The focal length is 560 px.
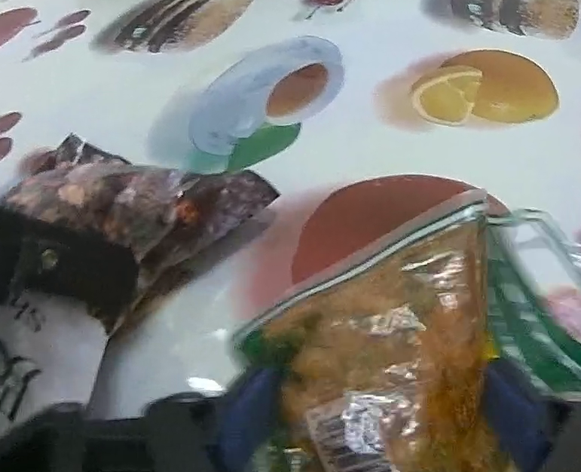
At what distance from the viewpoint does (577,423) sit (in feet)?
0.250

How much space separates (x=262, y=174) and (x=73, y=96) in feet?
0.481

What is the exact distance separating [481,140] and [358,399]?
0.156 metres

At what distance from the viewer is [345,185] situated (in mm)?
225

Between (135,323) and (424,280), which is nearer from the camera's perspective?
(424,280)

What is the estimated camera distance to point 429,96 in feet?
0.862

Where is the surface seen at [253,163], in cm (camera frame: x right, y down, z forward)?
(-1.6, -3.1, 24.2)

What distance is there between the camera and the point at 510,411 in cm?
9.8

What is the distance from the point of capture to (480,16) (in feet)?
1.024

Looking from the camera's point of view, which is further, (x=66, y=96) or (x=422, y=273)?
(x=66, y=96)

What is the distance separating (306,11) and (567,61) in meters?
0.163

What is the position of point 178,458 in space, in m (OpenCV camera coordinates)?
(-0.017, 0.032, 0.076)

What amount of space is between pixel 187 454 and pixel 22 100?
300mm

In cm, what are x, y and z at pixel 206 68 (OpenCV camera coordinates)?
(-4.9, -9.3, 30.4)

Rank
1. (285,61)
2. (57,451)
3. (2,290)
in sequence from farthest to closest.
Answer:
(285,61)
(2,290)
(57,451)

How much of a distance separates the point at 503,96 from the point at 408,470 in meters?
0.204

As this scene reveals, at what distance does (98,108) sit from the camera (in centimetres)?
29.0

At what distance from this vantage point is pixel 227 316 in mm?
187

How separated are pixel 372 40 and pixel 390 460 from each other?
25.0cm

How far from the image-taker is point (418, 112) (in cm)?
25.5

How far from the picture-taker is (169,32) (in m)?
0.345

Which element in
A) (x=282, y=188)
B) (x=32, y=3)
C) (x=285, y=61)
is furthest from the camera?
(x=32, y=3)
